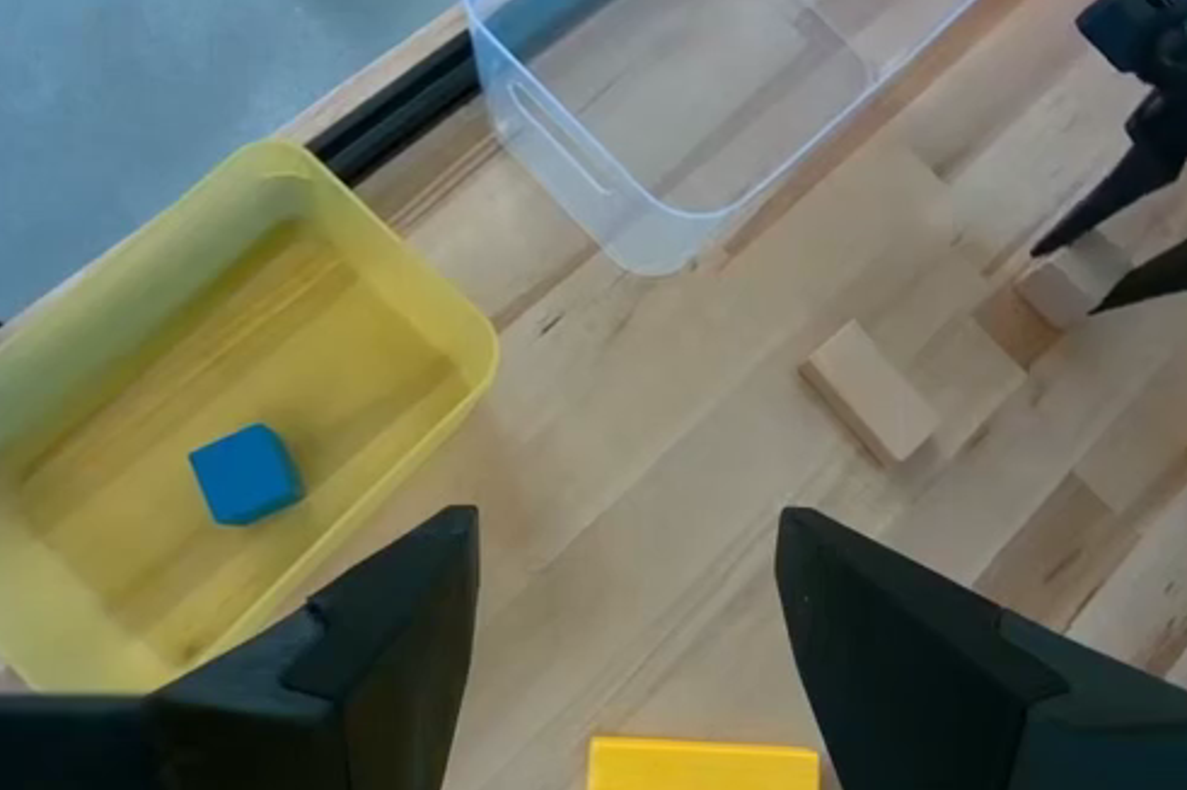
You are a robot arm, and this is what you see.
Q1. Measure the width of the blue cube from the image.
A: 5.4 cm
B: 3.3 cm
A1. B

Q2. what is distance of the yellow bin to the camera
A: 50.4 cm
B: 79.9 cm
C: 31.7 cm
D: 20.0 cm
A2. C

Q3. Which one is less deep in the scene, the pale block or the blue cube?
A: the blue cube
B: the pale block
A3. A

